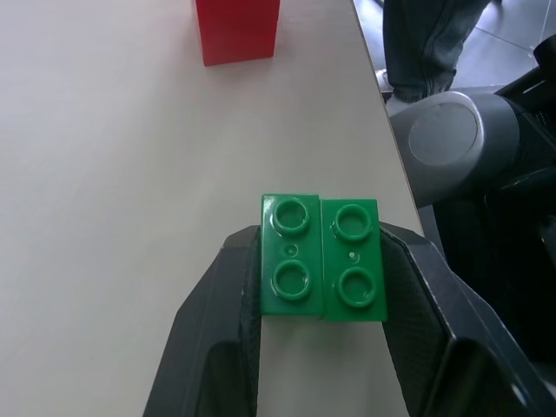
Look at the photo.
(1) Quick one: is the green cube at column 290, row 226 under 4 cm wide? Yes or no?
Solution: yes
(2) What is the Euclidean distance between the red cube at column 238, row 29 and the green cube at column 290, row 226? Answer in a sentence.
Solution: That's roughly 9.1 cm.
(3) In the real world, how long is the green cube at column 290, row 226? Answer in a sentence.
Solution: It comes to about 3.1 cm.
